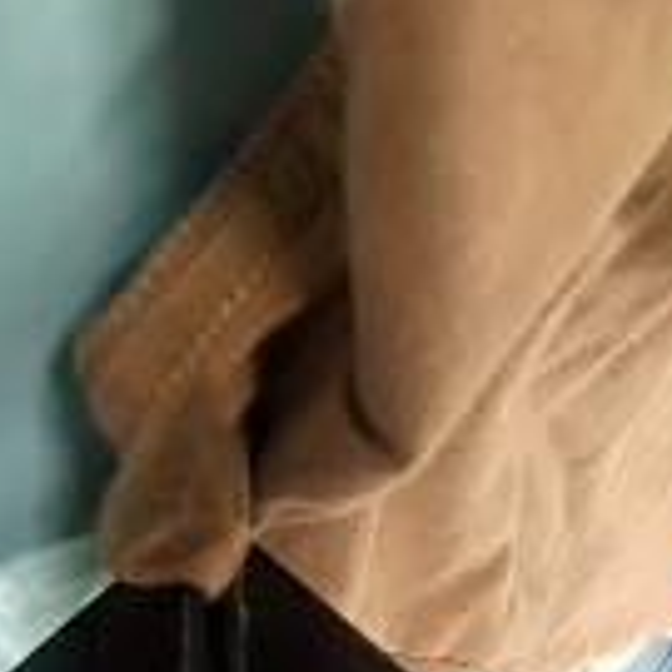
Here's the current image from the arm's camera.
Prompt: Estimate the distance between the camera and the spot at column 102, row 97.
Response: Roughly 4.5 inches.

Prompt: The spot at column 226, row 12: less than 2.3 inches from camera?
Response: no

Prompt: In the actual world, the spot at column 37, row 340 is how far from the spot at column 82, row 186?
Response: 0.7 inches

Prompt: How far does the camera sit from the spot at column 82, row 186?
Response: It's 4.7 inches away.

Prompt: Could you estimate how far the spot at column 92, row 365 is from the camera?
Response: Roughly 5.1 inches.

